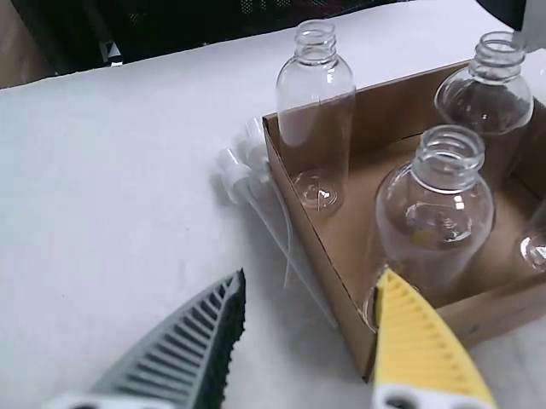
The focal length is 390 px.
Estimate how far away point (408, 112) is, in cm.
24.3
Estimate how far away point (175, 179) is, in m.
0.252
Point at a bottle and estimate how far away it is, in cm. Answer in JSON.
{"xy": [316, 85], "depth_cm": 17.9}
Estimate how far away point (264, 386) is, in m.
0.177
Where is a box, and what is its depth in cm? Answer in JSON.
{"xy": [501, 297], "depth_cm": 14.2}
